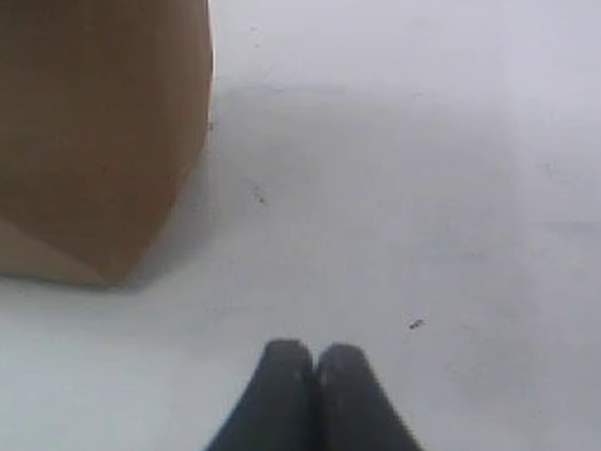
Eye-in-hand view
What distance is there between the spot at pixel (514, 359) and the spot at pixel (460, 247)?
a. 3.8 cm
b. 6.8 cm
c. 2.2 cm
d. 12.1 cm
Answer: b. 6.8 cm
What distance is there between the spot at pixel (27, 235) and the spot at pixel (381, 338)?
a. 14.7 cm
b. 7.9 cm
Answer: a. 14.7 cm
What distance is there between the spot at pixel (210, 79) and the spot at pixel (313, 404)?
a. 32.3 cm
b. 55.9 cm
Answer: a. 32.3 cm
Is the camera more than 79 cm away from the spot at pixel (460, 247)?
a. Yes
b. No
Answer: b. No
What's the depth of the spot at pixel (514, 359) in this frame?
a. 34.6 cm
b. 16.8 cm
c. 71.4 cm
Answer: a. 34.6 cm
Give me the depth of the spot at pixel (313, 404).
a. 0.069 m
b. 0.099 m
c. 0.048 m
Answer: b. 0.099 m
